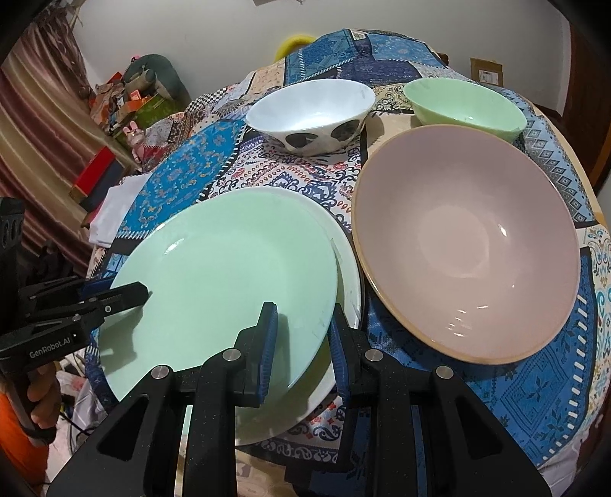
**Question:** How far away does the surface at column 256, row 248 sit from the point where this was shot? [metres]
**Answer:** It's about 0.153 metres away.

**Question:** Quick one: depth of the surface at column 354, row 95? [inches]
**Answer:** Its depth is about 9.0 inches.

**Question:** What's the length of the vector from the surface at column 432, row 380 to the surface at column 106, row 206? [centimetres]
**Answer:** About 100.2 centimetres, straight-line.

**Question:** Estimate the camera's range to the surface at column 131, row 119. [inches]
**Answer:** About 41.7 inches.

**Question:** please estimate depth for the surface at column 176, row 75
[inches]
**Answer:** The surface at column 176, row 75 sits about 44.7 inches away.

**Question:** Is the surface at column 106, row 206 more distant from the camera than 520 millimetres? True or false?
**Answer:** True

